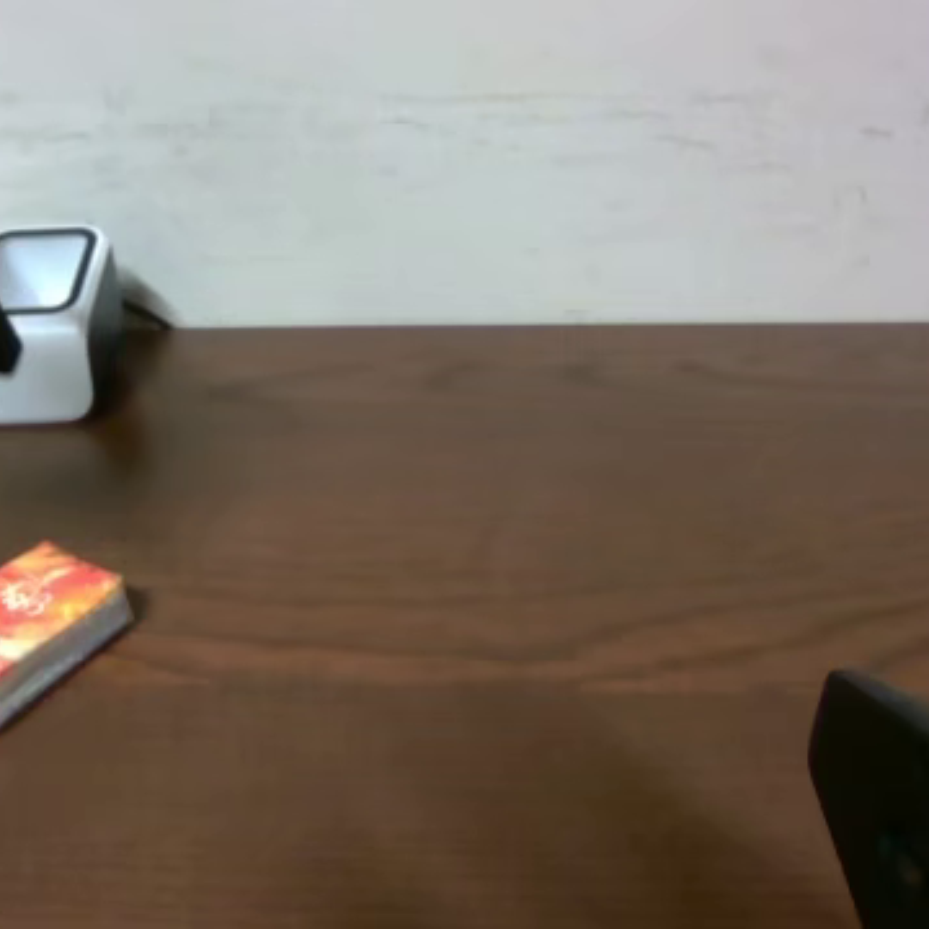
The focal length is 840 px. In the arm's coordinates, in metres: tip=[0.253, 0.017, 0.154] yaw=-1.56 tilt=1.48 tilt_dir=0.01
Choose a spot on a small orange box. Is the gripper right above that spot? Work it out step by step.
Small orange box: pixel (39, 615)
Going straight down, the gripper lands: below the picture
Error right in the picture ≈ -0.128 m
Error up in the picture ≈ 0.179 m
Picture right, in the arm's axes = (cos(yaw), sin(yaw)) = (cos(-1.56), sin(-1.56)) = (0.011, -1.000)
Picture up, in the arm's axes = (-sin(yaw), cos(yaw)) = (1.000, 0.011)
Move = error right × picture right + error up × picture up = -0.128 × (0.011, -1.000) + 0.179 × (1.000, 0.011) = (0.178, 0.130) m
Target = tip + move = (0.253, 0.017) + (0.178, 0.130) = (0.431, 0.147) m
Length of the move = √(0.178² + 0.130²) = 0.220 m
Lined up (within 0.02 m)? 0.220 ≥ 0.02, so no
